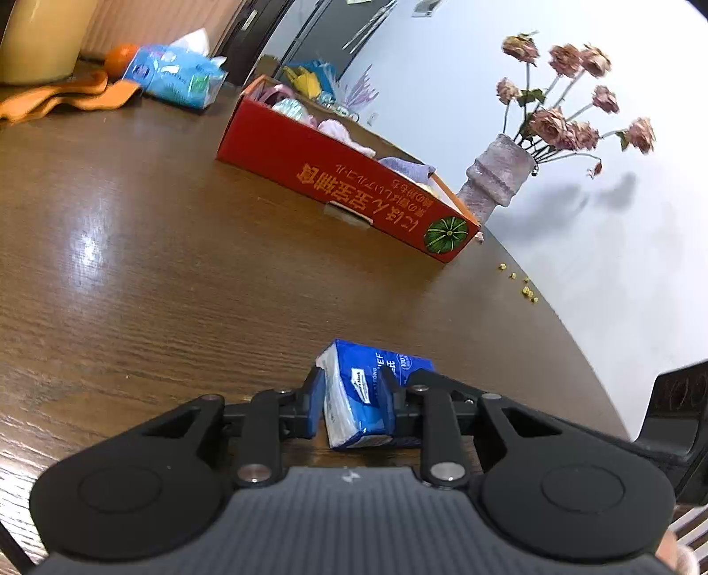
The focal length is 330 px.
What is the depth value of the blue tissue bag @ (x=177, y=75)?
roughly 30.7 cm
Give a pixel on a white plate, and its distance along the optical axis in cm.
not found
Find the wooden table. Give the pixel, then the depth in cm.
(x=177, y=265), 17.3 cm
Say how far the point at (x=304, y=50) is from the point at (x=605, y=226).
roughly 280.0 cm
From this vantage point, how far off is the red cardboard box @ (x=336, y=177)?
roughly 32.8 cm
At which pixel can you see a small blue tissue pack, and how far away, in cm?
(x=361, y=398), 14.1 cm
